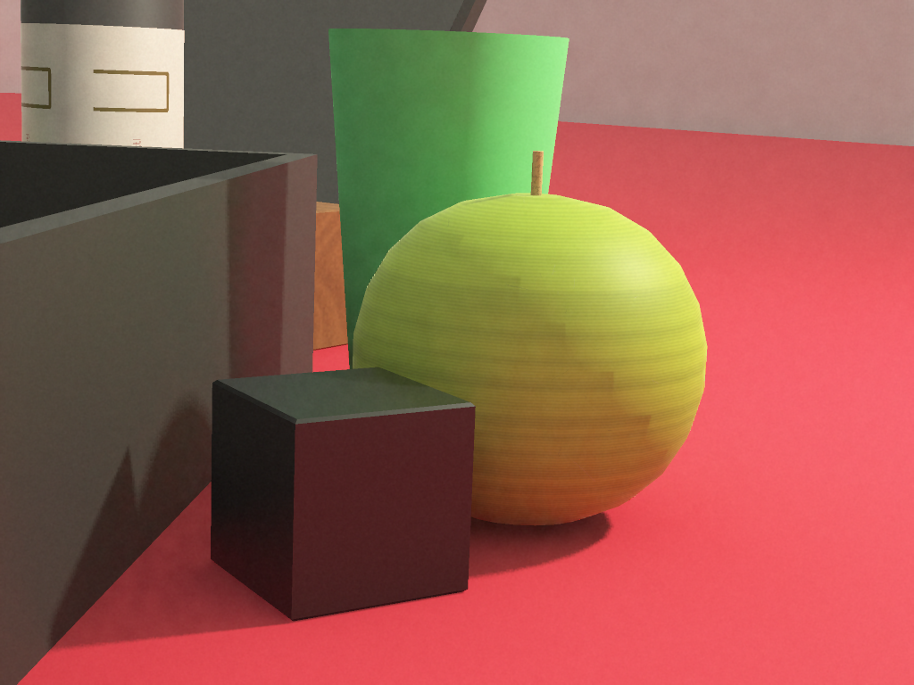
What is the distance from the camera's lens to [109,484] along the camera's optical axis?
29.8 centimetres

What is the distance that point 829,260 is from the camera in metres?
0.905

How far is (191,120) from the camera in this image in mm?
1008

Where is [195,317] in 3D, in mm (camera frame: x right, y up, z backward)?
(-62, 6, -356)

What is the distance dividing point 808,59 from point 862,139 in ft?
0.632

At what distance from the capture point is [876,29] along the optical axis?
107.02 inches

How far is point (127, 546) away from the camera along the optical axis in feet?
1.025

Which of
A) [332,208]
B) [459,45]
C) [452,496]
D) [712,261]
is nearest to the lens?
[452,496]

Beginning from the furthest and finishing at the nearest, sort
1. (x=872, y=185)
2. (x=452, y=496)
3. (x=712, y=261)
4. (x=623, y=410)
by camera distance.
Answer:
(x=872, y=185), (x=712, y=261), (x=623, y=410), (x=452, y=496)

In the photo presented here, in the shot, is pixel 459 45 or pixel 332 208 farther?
pixel 332 208

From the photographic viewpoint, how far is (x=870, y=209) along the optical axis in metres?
1.294

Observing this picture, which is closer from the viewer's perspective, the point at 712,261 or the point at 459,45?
the point at 459,45

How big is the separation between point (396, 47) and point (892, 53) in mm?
2486

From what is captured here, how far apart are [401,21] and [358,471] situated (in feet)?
2.174

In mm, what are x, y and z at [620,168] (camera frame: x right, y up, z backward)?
(187, 200, -1729)

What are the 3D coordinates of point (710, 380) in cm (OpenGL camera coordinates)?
(8.9, -1.3, -53.3)

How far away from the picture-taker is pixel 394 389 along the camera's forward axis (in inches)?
12.20

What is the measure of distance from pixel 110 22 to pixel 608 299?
0.292m

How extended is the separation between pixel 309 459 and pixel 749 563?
0.108 meters

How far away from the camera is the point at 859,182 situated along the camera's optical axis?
64.63 inches

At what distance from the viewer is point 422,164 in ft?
1.279

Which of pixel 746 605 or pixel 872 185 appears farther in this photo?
pixel 872 185

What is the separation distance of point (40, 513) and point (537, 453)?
10.7cm
